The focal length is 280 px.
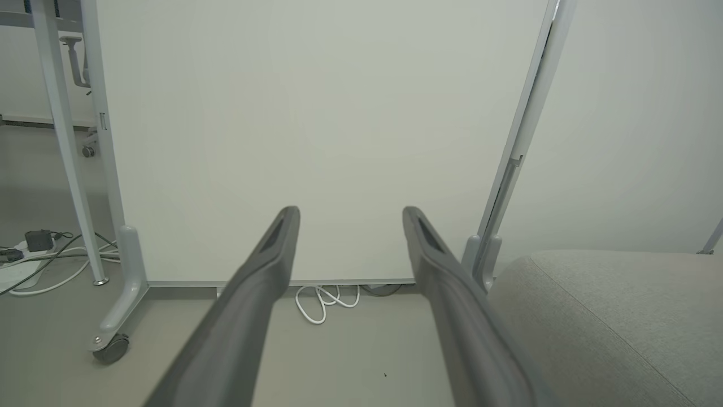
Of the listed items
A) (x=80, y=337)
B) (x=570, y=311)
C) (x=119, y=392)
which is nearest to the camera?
(x=570, y=311)

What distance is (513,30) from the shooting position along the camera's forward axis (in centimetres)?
65.0

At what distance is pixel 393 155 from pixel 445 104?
0.597 feet

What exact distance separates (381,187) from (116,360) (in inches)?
29.13

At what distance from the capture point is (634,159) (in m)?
0.85

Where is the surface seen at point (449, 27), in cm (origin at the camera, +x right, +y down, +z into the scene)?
(20.1, -38.2, 62.3)

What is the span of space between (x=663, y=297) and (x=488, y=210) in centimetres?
43.7

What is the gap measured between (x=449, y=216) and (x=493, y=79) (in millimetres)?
385

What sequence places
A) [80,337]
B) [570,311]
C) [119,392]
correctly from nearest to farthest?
[570,311]
[119,392]
[80,337]

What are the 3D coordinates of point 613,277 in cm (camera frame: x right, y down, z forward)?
(46.7, 15.4, 49.6)

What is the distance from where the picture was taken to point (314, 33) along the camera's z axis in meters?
0.58

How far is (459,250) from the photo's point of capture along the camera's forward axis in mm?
878

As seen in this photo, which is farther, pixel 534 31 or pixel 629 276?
pixel 534 31

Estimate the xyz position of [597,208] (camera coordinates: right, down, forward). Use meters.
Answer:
(0.795, 0.047, 0.911)

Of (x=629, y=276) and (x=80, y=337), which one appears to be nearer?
(x=629, y=276)

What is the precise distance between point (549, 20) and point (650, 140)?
554mm

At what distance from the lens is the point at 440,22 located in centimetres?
61.5

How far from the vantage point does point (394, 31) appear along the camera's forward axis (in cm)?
60.7

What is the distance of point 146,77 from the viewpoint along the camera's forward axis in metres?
0.56

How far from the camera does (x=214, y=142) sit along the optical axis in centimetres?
62.8

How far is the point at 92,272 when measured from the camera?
2.744ft

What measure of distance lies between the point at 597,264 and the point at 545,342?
20.2 centimetres

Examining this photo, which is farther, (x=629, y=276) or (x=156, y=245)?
(x=156, y=245)
